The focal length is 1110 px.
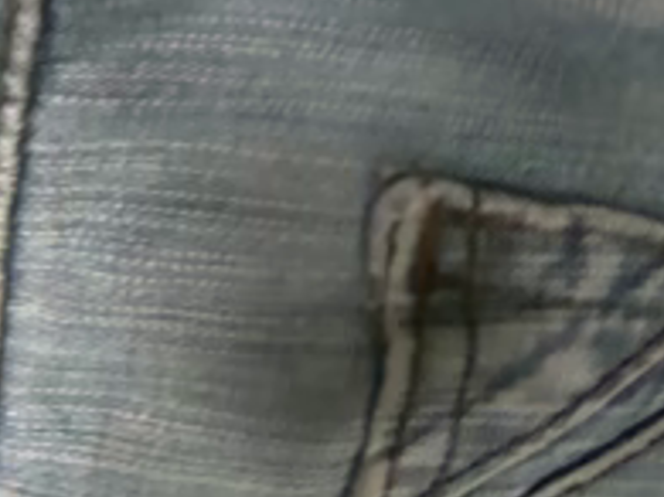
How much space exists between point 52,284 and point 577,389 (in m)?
0.068

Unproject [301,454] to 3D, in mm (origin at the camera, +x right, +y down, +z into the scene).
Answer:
(-3, 26, 142)

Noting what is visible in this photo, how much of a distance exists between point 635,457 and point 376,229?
51 mm

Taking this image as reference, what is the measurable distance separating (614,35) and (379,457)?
0.061 metres

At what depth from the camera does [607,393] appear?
14.8 centimetres

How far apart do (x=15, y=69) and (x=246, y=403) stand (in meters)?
0.048

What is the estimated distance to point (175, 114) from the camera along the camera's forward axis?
0.128 m

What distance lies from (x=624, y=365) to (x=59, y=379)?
72 mm

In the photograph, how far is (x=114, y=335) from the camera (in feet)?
0.437

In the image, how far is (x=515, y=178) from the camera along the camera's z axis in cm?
13.8

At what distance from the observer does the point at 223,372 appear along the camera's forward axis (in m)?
0.137

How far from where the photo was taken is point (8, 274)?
0.424ft

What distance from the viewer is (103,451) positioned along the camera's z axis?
0.136 metres

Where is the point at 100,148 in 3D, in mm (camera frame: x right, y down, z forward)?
(-26, -11, 128)

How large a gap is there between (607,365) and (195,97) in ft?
0.213

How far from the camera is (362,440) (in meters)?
0.143

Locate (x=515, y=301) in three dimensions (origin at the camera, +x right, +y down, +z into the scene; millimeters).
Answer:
(24, 7, 142)

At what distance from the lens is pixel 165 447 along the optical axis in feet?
0.451
